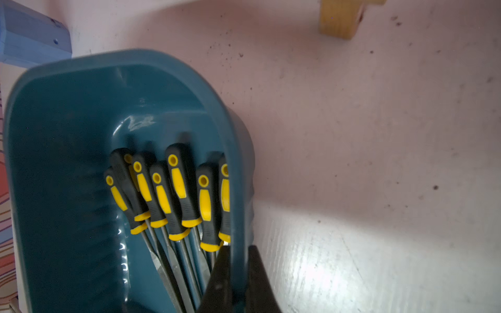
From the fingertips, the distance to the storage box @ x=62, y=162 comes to 17 cm.
